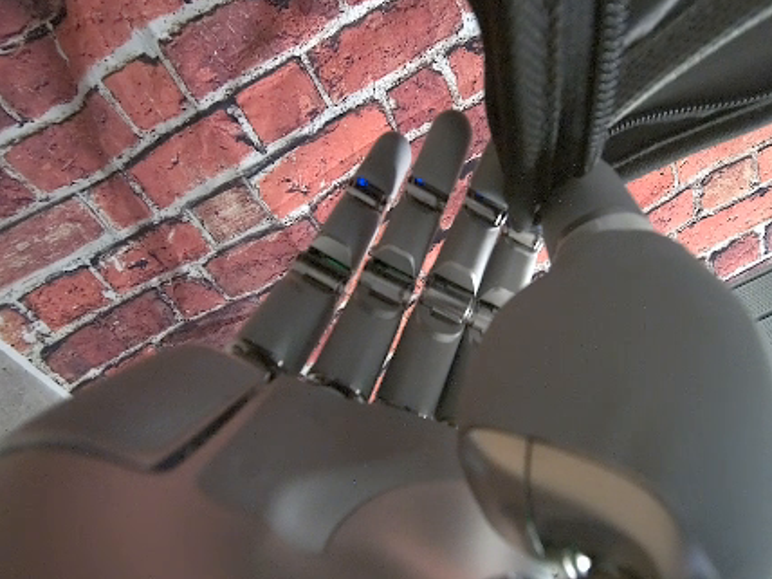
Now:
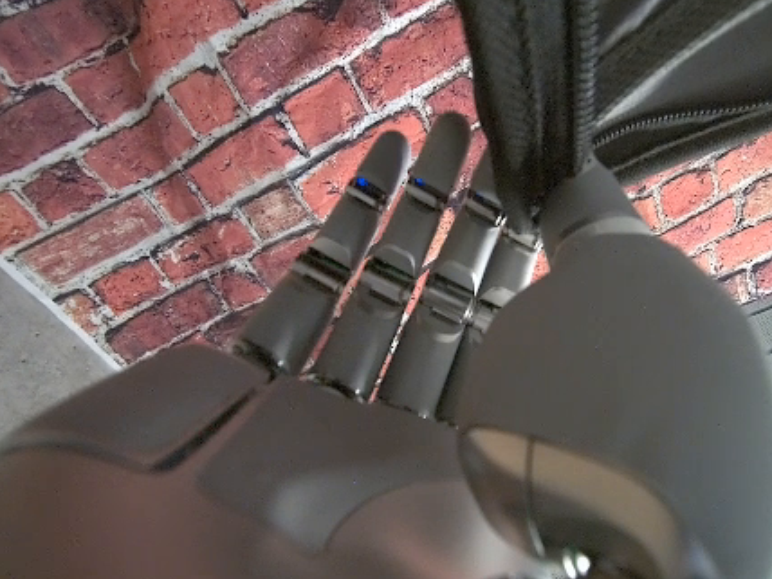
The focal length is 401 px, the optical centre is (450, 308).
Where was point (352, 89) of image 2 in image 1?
[310, 81]
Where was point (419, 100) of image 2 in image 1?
[382, 92]
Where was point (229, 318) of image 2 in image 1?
[184, 328]
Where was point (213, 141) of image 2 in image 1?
[158, 137]
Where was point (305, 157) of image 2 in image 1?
[261, 154]
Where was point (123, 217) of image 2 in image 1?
[56, 222]
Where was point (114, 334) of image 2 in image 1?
[51, 352]
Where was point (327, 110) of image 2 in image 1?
[283, 104]
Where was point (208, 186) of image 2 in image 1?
[154, 187]
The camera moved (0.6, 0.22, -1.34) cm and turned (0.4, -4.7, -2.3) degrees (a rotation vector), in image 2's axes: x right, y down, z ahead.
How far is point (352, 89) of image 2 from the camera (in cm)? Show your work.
Same point in image 1: (310, 81)
Lens distortion: small, but non-square pixels can throw off triangulation
Depth ≈ 49.1 cm
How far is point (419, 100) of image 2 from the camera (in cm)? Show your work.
Same point in image 1: (382, 92)
Lens distortion: small, but non-square pixels can throw off triangulation
Depth ≈ 51.9 cm
